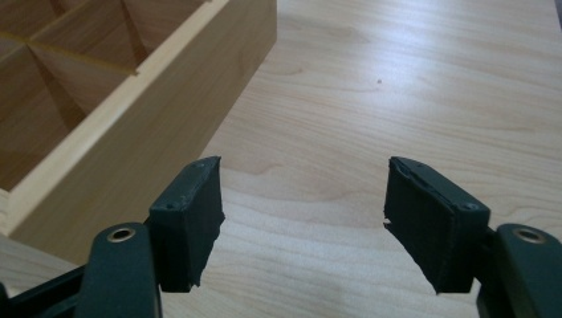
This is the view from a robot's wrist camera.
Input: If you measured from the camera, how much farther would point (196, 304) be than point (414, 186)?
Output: About 6.8 centimeters
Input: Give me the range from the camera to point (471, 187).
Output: About 18.4 centimeters
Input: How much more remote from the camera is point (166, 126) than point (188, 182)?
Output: About 7.9 centimeters
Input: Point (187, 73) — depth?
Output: About 15.9 centimeters
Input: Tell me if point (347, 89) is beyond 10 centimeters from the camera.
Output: Yes
